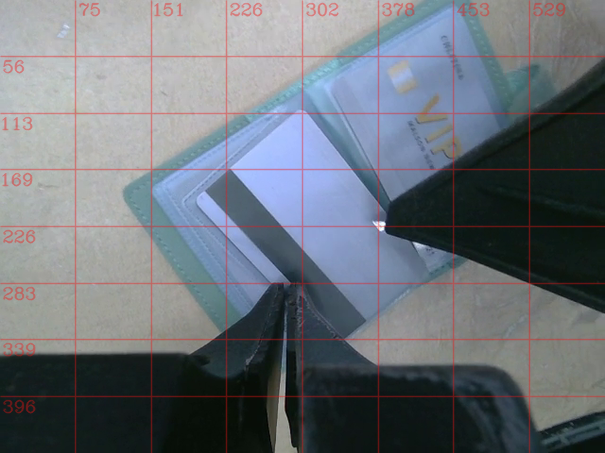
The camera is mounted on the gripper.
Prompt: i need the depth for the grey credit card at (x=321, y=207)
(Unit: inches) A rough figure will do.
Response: 6in.

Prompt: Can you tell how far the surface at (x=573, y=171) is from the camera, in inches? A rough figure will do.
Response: 4in.

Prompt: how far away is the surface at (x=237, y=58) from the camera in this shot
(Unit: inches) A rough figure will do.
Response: 6in.

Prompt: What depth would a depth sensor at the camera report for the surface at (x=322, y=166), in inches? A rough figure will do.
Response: 6in.

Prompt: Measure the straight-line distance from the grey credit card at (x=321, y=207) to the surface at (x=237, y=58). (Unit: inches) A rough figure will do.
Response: 3in.

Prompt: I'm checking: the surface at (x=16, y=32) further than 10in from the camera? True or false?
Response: False.

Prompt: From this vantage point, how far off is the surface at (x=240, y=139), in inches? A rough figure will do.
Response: 6in.

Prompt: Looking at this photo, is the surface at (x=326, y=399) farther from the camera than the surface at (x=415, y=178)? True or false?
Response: False.

